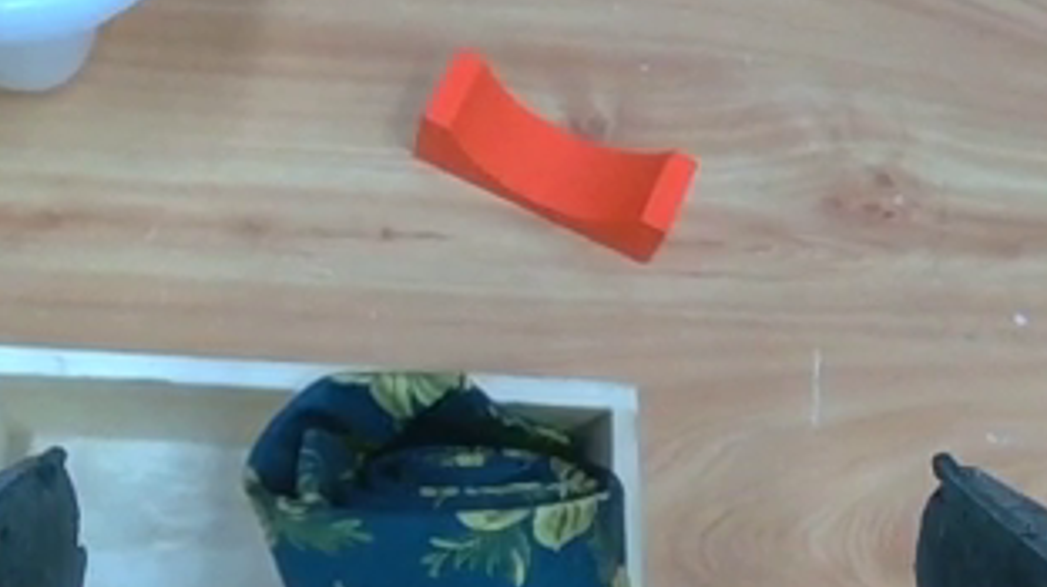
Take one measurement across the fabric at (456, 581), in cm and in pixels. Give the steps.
Real size ≈ 7.1 cm
Endpoints: (286, 581), (629, 581)
Apparent size = 629 - 286 = 343 px
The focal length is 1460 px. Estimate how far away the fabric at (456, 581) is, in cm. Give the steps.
Depth = focal length * real size / apparent size = 1460 * 7.1 / 343 = 30.2 cm
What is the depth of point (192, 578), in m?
0.37
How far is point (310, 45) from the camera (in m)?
0.43
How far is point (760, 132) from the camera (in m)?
0.45
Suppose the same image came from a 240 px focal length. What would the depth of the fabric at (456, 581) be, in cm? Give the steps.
Depth = focal length * real size / apparent size = 240 * 7.1 / 343 = 5.0 cm
